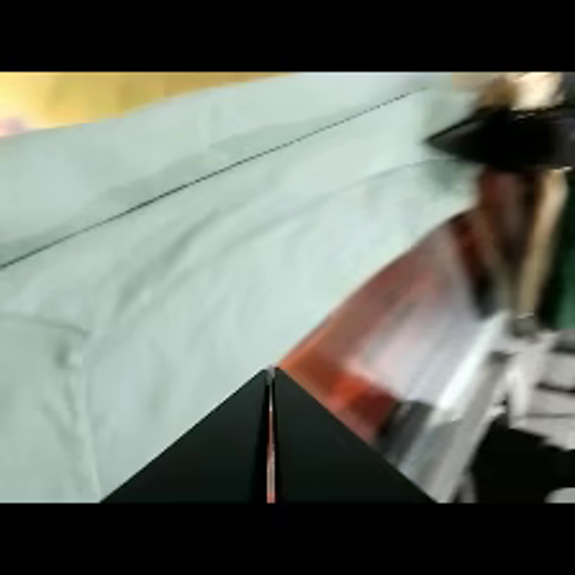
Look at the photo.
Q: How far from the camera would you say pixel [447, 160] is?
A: About 61.5 cm from the camera.
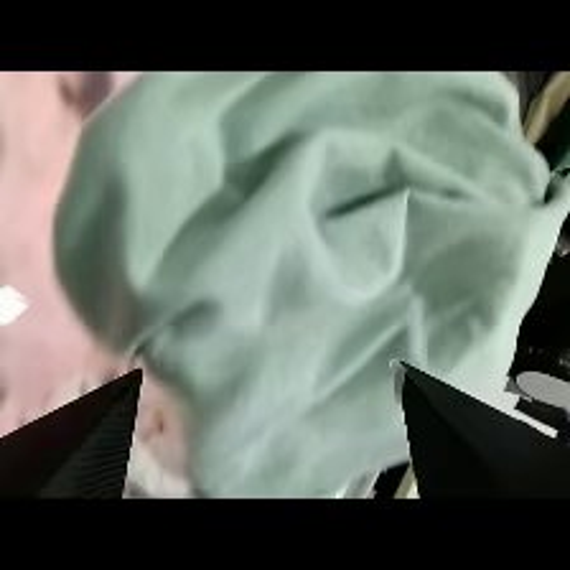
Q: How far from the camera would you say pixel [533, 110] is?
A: About 71.9 cm from the camera.
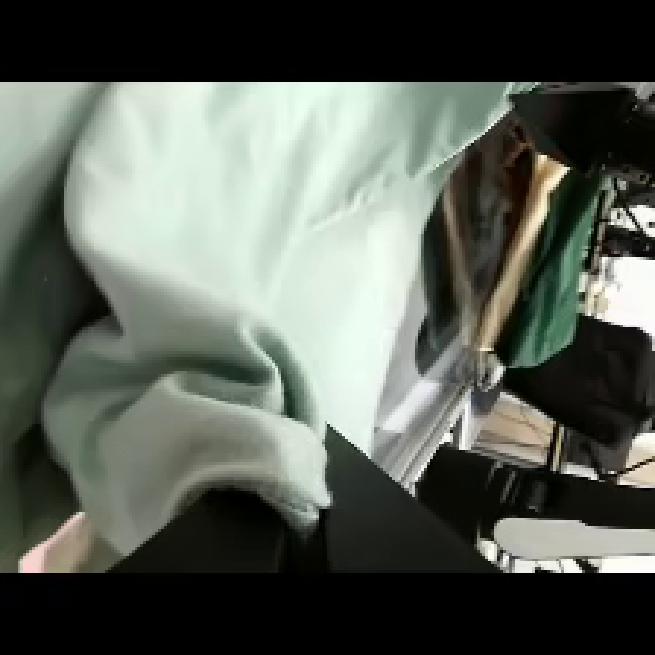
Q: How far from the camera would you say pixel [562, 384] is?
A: About 200.8 cm from the camera.
